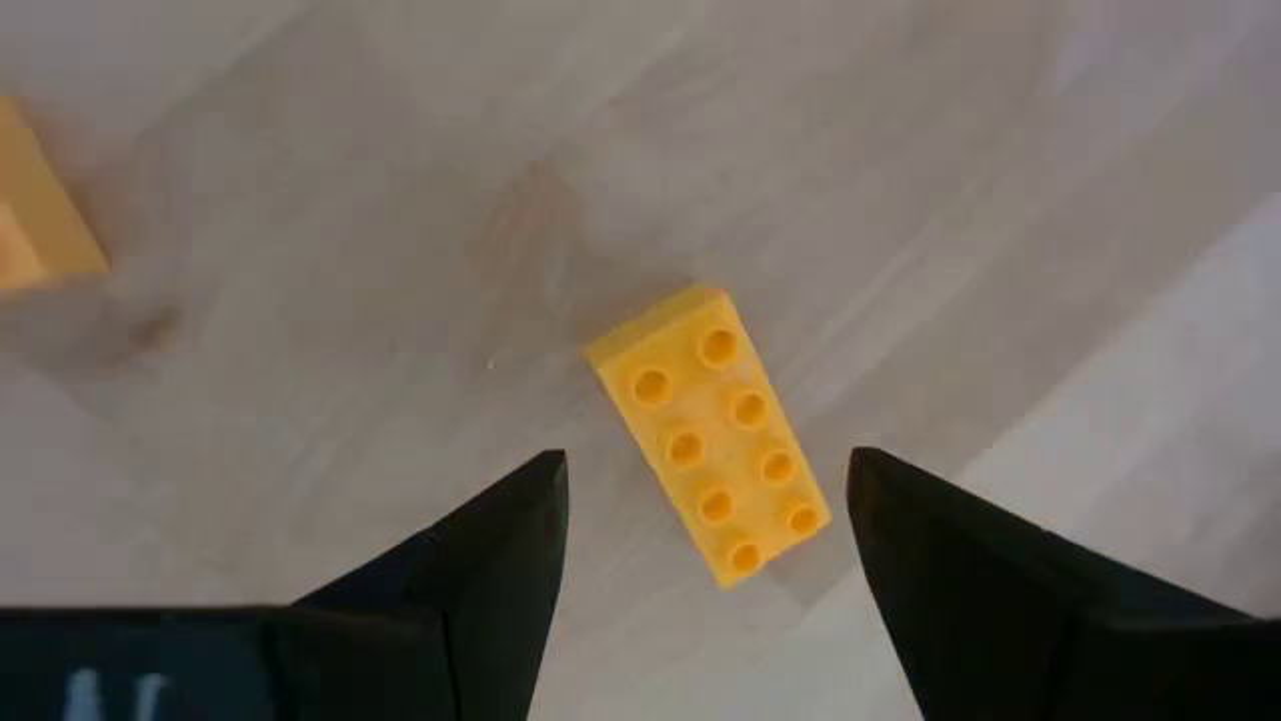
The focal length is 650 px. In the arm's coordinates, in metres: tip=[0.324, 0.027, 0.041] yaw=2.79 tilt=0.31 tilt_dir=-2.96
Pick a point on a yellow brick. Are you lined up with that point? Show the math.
Yellow brick: pixel (713, 433)
Where the gripper would land: (658, 431)
Gap right in the picture ≈ 0.012 m
Gap up in the picture ≈ -0.001 m
Picture right, in the arm's axes = (cos(yaw), sin(yaw)) = (cos(2.79), sin(2.79)) = (-0.939, 0.344)
Picture up, in the arm's axes = (-sin(yaw), cos(yaw)) = (-0.344, -0.939)
Move = gap right * picture right + gap up * picture up = 0.012 * (-0.939, 0.344) + (-0.001) * (-0.344, -0.939) = (-0.011, 0.005) m
New position = tip + move = (0.324, 0.027) + (-0.011, 0.005) = (0.313, 0.032) m
Length of the move = sqrt((-0.011)^2 + 0.005^2) = 0.012 m
Lined up (within 0.02 m)? 0.012 < 0.02, so yes
